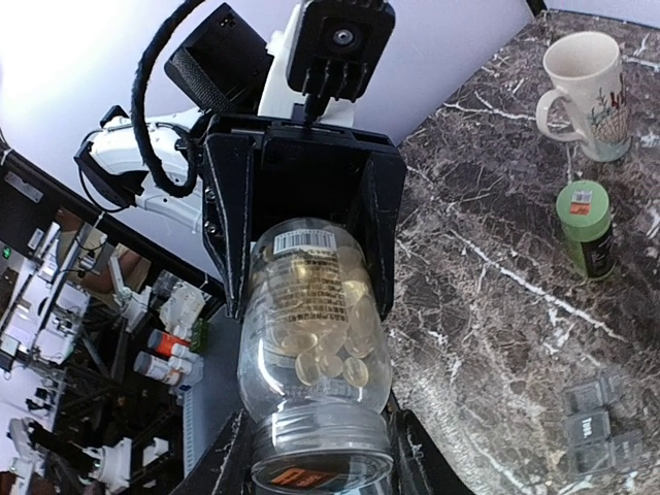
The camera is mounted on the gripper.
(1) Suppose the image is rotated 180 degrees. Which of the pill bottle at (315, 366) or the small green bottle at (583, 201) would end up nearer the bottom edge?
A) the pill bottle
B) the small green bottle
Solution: B)
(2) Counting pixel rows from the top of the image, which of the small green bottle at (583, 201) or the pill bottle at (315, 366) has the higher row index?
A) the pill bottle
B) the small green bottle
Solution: A)
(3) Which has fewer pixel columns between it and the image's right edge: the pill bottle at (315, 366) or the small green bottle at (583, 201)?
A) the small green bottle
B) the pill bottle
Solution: A)
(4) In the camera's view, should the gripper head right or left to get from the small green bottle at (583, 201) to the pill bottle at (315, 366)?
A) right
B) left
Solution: B)
